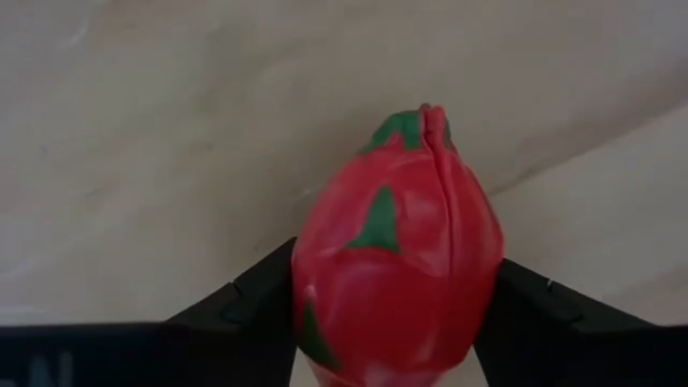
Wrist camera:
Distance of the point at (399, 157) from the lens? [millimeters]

Around 81 millimeters.

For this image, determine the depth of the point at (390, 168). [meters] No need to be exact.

Looks like 0.08 meters.

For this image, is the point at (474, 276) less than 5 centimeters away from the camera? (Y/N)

N

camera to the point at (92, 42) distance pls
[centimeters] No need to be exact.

11 centimeters, roughly.

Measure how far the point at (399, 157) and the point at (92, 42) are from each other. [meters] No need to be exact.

About 0.10 meters.

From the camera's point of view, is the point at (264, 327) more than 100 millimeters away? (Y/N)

N

